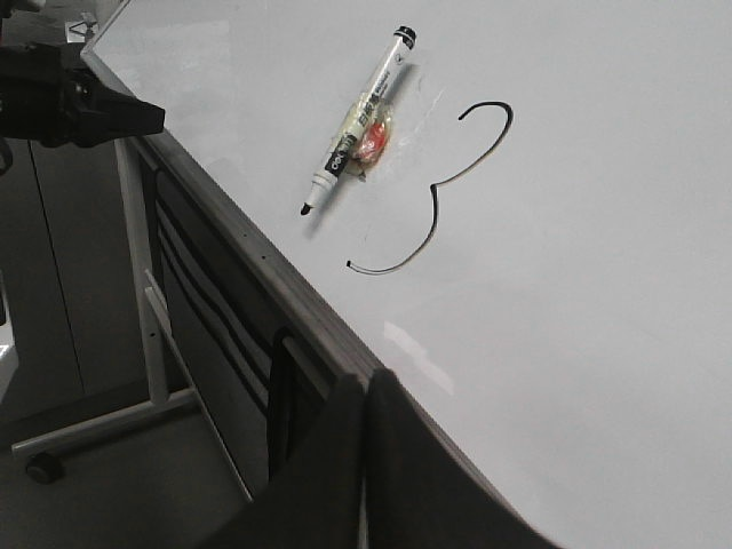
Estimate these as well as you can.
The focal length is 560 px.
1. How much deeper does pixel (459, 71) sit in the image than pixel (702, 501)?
Estimated 0.159 metres.
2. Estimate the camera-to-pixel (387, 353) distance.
The camera is 0.293 metres from pixel (387, 353).
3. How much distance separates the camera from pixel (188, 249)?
That's 0.593 metres.
